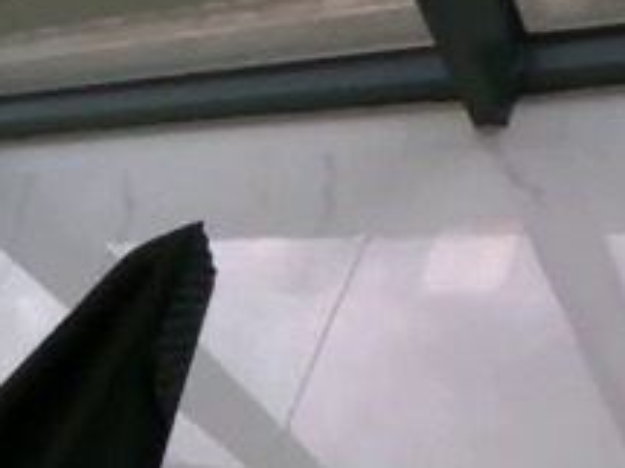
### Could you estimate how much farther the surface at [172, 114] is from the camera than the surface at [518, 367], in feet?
2.3 feet.

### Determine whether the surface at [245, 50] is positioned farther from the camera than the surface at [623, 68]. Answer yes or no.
Yes.

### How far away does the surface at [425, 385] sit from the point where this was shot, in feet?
4.3 feet.

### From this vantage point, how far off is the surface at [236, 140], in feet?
6.1 feet.

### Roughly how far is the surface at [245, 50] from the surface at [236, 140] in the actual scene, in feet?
0.6 feet.

